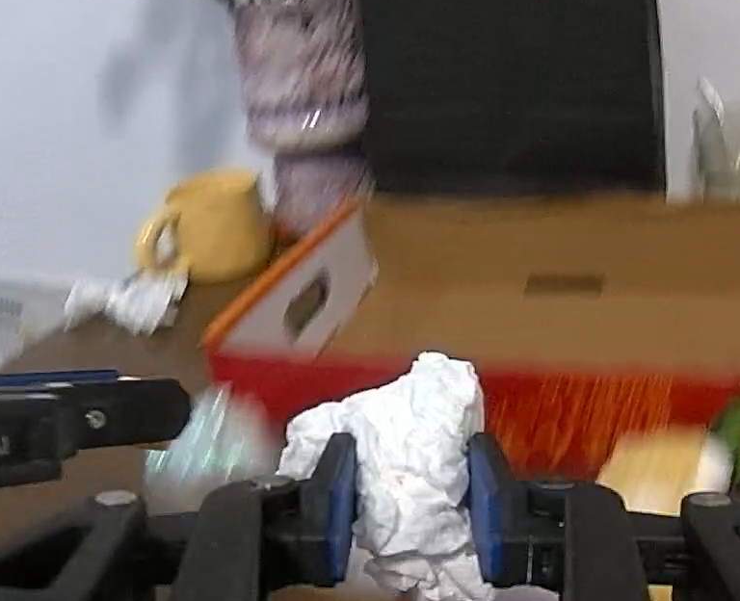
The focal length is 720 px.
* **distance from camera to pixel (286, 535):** 9.2 cm
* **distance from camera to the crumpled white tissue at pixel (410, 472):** 12.8 cm
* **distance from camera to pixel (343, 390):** 35.4 cm
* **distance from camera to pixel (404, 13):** 57.2 cm
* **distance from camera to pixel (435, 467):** 12.8 cm
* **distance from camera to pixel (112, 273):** 107.1 cm
